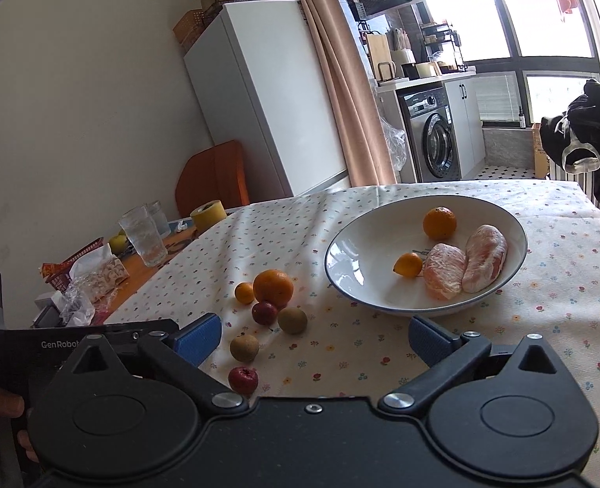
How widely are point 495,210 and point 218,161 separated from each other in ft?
3.963

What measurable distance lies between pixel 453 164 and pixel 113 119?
211.2 centimetres

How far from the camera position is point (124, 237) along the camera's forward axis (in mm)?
807

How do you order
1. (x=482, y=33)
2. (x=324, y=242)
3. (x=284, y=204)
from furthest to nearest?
(x=482, y=33)
(x=284, y=204)
(x=324, y=242)

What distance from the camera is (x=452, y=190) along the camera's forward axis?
425mm

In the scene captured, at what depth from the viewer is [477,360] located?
69 mm

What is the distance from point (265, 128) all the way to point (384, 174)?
61.5 cm

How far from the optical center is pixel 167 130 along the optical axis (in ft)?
4.198

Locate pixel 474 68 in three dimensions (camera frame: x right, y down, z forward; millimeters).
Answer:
(1538, -1580, 1917)

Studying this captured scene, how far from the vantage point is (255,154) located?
46.29 inches

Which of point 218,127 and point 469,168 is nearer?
point 218,127

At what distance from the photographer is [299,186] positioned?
1.150m

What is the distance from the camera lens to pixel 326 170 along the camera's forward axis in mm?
1221

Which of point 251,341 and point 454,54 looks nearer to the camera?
point 251,341

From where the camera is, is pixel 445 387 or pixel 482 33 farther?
pixel 482 33

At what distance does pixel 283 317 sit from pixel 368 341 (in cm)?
8.2

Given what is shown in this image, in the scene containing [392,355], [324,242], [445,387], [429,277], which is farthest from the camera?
[324,242]

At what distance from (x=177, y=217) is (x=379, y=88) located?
1.273m

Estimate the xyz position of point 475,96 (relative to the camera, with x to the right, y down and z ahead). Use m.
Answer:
(1.517, -1.304, 1.986)

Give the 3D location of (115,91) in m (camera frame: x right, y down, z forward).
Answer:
(-0.906, -0.732, 1.067)

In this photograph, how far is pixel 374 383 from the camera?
19.3cm

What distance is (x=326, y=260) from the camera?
0.964 ft

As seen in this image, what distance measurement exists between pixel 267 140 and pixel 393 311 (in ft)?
3.251
